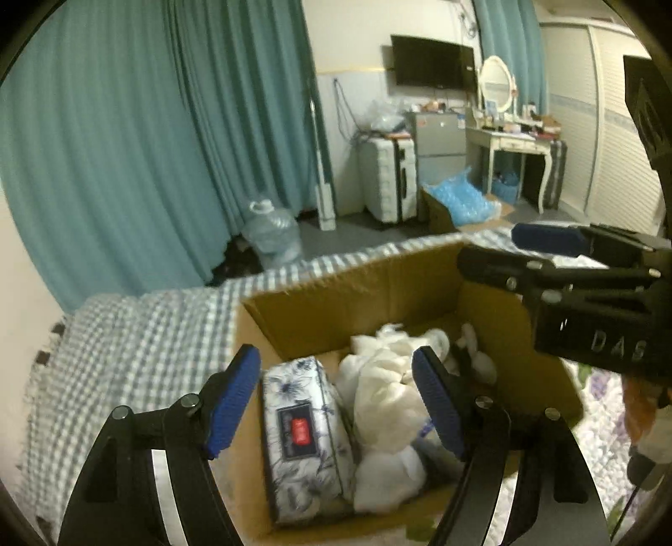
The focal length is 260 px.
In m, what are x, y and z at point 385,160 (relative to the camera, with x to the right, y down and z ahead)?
(0.322, -0.741, 1.432)

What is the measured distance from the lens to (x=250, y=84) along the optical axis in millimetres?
1386

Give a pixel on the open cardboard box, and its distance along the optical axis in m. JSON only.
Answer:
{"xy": [318, 303], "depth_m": 0.221}

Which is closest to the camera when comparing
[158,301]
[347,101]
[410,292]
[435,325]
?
[410,292]

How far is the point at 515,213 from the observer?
1678 millimetres

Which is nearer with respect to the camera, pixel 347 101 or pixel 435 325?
pixel 435 325

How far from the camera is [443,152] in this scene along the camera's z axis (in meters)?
1.452

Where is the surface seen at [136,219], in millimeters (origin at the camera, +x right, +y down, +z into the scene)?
(-822, -267, 835)

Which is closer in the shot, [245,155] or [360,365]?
[360,365]

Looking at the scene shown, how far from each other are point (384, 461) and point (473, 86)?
238.5 cm

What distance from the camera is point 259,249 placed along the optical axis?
1.414 meters

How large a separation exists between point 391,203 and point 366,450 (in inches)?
64.97

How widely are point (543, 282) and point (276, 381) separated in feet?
0.565

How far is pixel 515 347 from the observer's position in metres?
0.171

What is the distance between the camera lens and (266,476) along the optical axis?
4.97 inches

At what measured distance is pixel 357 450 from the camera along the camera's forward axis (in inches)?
6.01

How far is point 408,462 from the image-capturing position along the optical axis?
0.135 metres

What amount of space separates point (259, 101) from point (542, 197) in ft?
8.064

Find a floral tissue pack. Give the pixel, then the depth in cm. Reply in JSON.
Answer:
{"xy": [304, 437], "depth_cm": 13.9}
